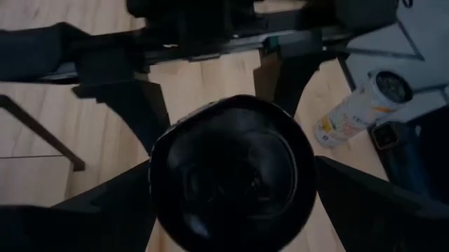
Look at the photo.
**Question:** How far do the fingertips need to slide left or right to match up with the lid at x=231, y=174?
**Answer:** 0.8 centimetres left

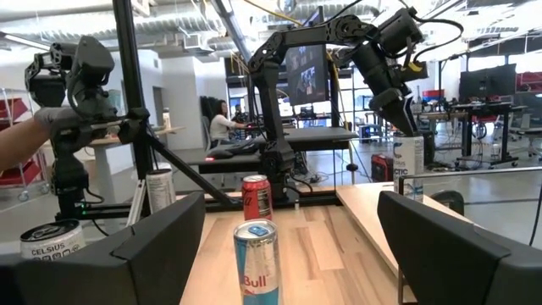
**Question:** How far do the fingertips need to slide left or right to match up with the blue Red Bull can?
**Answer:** 2.6 centimetres left

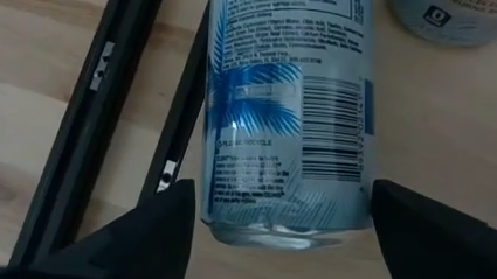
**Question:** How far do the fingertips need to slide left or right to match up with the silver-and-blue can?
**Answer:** 0.1 centimetres left

